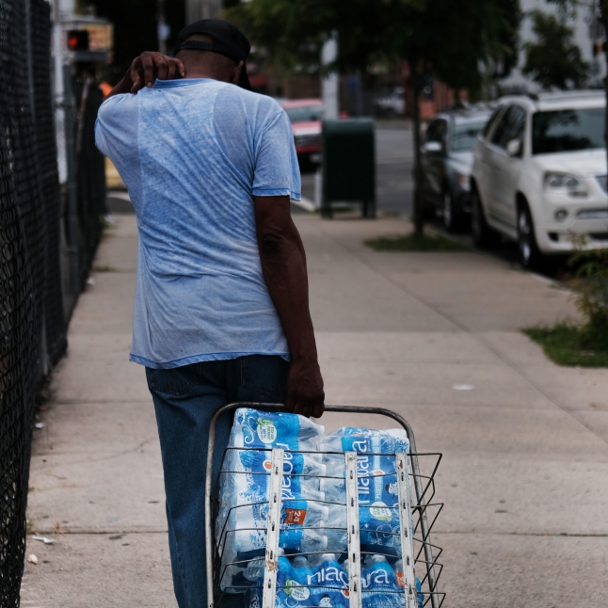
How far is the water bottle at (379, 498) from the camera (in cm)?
297.1
